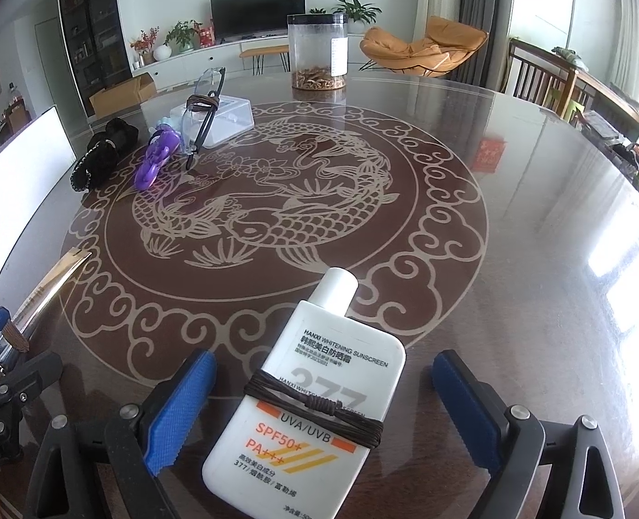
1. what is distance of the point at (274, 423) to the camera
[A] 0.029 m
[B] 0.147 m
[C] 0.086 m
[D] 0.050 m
C
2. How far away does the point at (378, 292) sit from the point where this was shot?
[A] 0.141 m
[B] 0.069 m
A
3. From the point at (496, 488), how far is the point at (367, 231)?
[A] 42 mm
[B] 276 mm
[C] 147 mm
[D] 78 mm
C
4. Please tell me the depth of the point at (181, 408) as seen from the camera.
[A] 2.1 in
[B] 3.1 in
B
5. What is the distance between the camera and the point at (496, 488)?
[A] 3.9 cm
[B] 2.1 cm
A
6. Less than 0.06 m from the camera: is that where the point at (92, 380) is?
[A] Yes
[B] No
B
